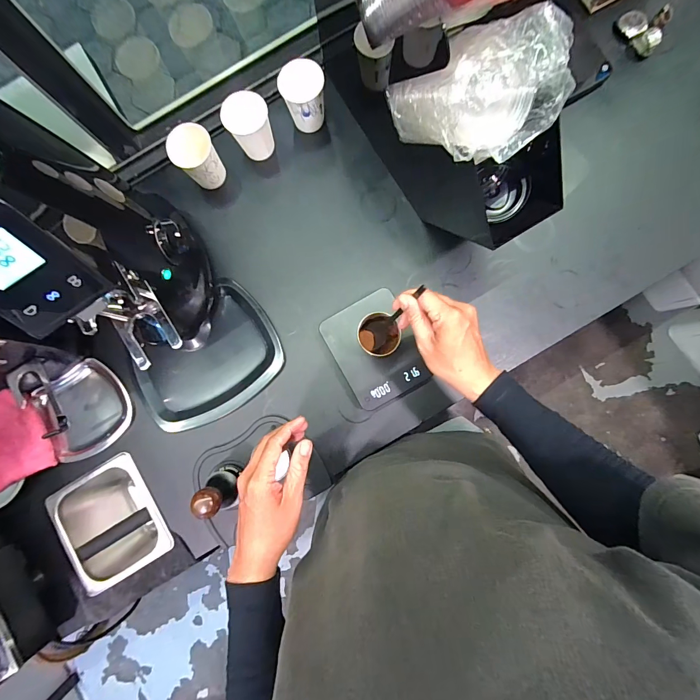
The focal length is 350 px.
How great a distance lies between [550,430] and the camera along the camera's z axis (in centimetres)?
35.9

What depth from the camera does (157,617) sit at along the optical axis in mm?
1449

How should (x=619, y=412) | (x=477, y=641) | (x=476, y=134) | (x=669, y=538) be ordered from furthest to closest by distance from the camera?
(x=619, y=412), (x=476, y=134), (x=669, y=538), (x=477, y=641)

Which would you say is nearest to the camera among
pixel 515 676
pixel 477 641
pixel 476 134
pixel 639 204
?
pixel 515 676

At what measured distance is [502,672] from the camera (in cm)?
16.2

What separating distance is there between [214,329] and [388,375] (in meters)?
0.319

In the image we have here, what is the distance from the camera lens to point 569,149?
22.60 inches

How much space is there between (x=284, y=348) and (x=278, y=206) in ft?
0.805

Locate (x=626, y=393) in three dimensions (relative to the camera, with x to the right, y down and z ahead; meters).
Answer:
(1.113, 0.177, 1.401)

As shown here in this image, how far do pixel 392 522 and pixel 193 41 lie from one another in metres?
0.765

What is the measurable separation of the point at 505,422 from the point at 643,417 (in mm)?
1447

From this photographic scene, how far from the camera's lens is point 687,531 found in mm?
240

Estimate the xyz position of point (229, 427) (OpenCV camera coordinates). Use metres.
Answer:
(-0.196, 0.126, 0.566)

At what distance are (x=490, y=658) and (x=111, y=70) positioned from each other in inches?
33.15

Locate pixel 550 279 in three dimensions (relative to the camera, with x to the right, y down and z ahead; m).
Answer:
(0.320, -0.113, 0.554)

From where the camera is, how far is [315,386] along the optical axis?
569mm

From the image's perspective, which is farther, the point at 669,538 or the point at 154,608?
the point at 154,608

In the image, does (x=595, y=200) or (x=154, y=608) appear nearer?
(x=595, y=200)

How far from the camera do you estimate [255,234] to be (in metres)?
0.591

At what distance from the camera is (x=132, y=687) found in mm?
1416

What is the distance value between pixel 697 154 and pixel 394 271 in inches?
19.96

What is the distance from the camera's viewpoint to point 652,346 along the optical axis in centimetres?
142.2

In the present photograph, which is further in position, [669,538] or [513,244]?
[513,244]
